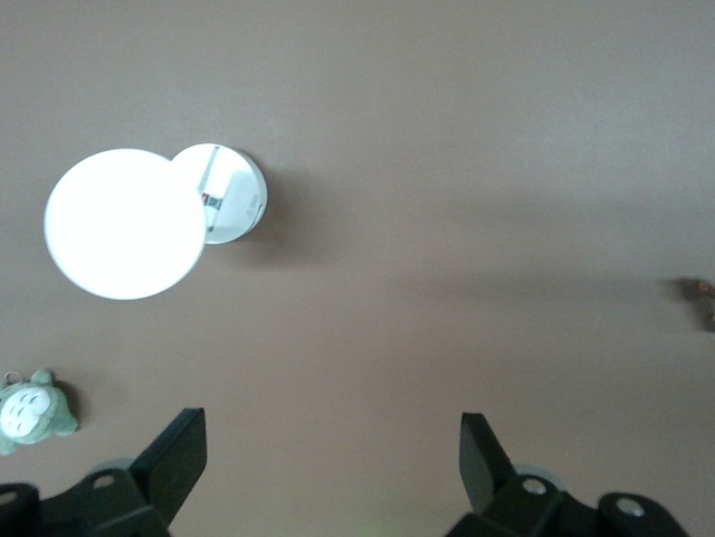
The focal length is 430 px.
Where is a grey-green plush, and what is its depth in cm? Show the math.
Position in the image: (34, 408)
Edges: (21, 381), (40, 441)
Span in the image = √((40 − 21)² + (441 − 381)²) = 63 px
True span ≈ 8.4 cm
Distance from the camera = focal length × true span / span in the image = 430 × 8.4 / 63 = 57.3 cm
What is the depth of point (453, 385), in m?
0.598
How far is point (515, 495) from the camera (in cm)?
10.2
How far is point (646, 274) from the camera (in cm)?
56.0
